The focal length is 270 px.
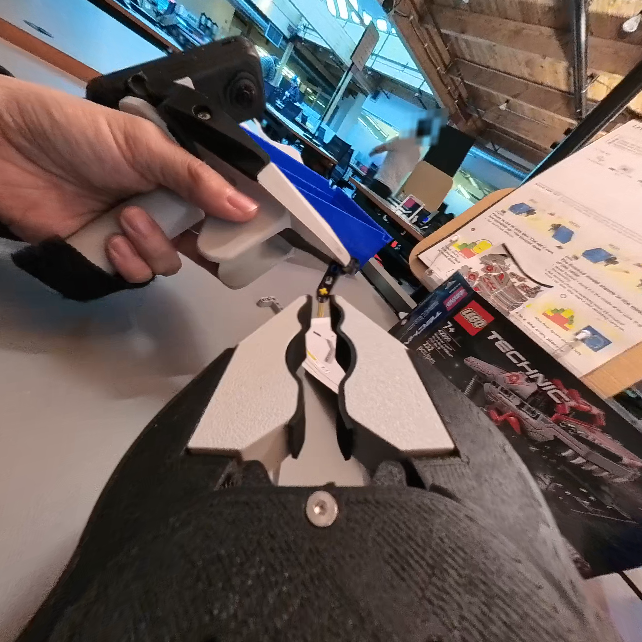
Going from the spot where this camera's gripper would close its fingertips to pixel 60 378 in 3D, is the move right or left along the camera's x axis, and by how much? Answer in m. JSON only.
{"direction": "left", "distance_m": 0.139}

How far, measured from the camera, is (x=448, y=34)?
469.6 centimetres

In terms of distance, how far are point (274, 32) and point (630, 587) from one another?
7446 mm

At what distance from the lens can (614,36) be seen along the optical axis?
9.809 ft

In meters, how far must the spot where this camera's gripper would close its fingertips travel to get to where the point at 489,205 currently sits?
0.481

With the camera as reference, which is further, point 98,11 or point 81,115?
point 98,11

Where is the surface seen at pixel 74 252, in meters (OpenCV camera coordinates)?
(-0.122, -0.034, 0.133)

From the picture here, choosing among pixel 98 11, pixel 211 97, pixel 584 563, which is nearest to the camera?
pixel 211 97

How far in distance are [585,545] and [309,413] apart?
286 millimetres

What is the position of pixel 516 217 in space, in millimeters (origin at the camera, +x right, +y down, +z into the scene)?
(326, -172, 450)

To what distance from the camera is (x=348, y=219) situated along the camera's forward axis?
0.424 metres

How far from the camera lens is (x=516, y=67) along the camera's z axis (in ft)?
14.032

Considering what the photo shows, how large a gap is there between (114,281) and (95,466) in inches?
3.68

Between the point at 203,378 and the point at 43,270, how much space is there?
0.118 metres

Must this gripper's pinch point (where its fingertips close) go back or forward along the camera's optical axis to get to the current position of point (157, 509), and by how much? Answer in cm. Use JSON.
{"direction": "back", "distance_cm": 10.0}

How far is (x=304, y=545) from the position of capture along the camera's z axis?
4.5cm

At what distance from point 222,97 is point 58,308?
0.178 m

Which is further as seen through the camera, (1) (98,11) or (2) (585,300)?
(1) (98,11)

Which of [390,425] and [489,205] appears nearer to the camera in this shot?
[390,425]

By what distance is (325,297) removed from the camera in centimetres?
14.9

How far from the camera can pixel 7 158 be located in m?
0.122

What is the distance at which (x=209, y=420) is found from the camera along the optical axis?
7.0cm

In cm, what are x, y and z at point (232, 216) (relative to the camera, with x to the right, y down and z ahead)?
(-4.4, -5.2, 13.5)

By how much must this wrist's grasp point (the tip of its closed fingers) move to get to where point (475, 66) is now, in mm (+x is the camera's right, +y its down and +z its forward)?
(2841, -4660, 4786)

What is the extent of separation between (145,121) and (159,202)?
36 mm

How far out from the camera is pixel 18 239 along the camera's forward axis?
142 mm

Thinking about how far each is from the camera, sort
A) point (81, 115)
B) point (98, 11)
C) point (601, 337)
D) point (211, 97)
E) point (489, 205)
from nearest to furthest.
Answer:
1. point (81, 115)
2. point (211, 97)
3. point (601, 337)
4. point (489, 205)
5. point (98, 11)
